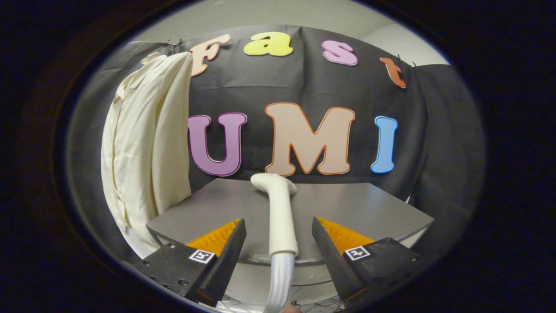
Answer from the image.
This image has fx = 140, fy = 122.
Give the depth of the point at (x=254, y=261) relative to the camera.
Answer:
About 12.3 cm.
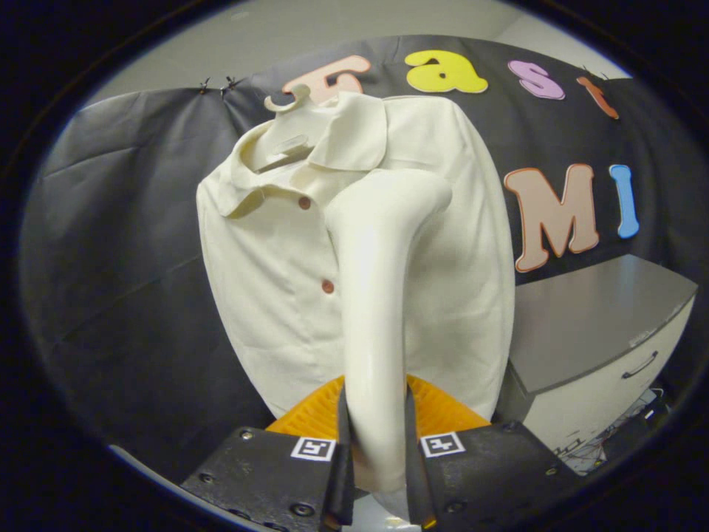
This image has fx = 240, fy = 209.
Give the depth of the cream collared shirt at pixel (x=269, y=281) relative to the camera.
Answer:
About 27.4 cm.
